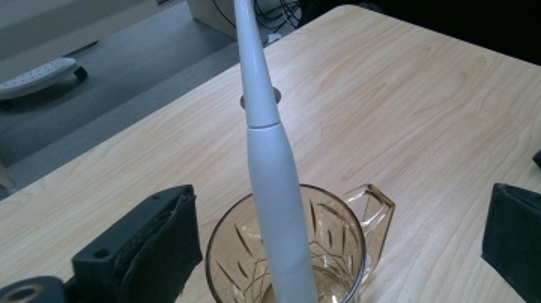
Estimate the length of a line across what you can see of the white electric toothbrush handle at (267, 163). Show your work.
Actual span: about 2.1 cm
Edges: (249, 167), (293, 158)
Span in the image = sqrt((293 - 249)^2 + (167 - 158)^2) = 45 px
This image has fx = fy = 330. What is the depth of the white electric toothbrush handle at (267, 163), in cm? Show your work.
Depth = focal length * actual span / span in the image = 330 * 2.1 / 45 = 15.4 cm
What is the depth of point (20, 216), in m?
0.316
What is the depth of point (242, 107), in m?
0.385
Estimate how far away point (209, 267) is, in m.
0.152
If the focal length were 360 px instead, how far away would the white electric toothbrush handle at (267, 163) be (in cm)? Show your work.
Depth = focal length * actual span / span in the image = 360 * 2.1 / 45 = 16.8 cm
